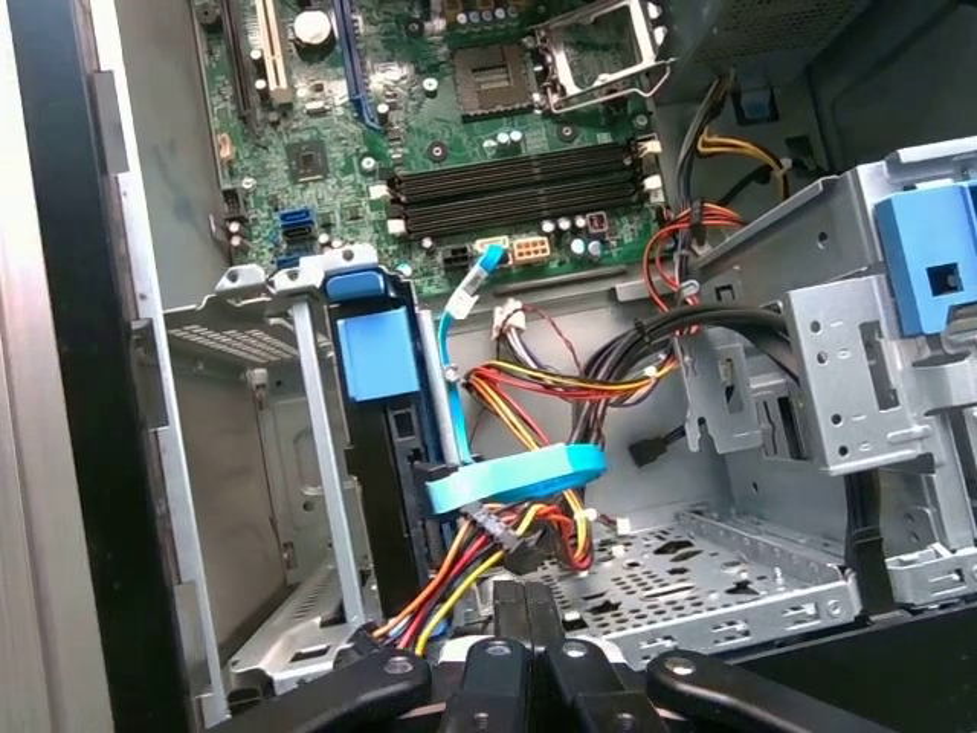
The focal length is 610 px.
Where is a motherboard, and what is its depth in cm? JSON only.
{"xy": [391, 125], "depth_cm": 33.7}
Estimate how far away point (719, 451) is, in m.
0.290
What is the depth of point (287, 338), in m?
0.266
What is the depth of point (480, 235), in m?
0.334
